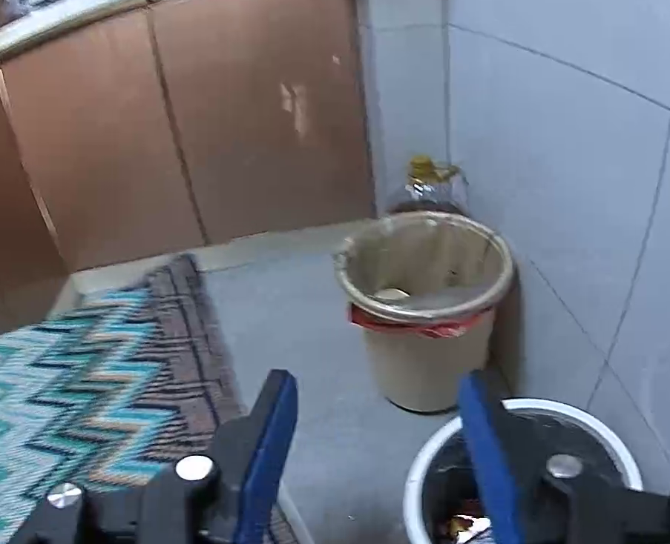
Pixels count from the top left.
Query: Of point [60, 10] and point [541, 349], which is a longer way from the camera? Return JSON.
Result: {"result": "point [60, 10]"}
Query: does point [332, 169] sit further than 71 cm away from the lens
Return JSON.
Result: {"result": true}
Query: Relative to the camera, is point [58, 16] farther off than point [389, 486]? Return JSON.
Result: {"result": true}
Query: How far is point [331, 433] from me, looking through this camera? Answer in cm. Return JSON.
Result: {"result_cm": 77.7}
